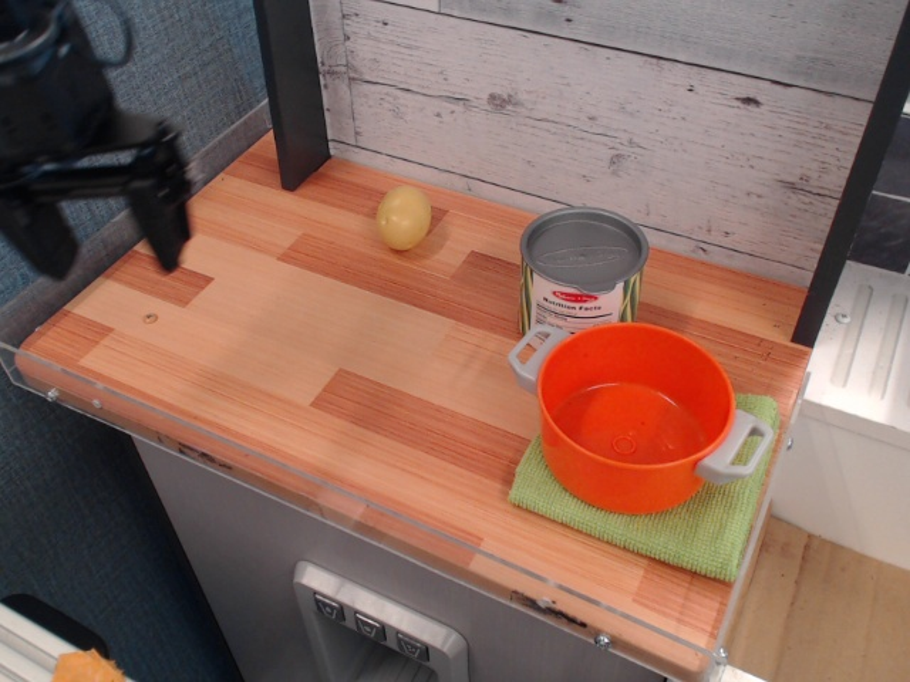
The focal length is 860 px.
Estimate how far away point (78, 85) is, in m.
0.34
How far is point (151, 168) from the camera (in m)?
0.35
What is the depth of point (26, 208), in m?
0.37
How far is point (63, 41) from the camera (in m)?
0.33
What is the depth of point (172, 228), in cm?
36.2
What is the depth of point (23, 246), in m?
0.37
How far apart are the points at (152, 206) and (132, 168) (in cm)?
2.1
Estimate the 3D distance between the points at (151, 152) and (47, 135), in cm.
3.8
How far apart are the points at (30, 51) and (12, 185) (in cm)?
7.5
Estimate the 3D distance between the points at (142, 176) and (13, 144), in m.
0.05
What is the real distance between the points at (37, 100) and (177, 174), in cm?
5.6
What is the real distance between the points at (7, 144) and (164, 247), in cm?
7.0
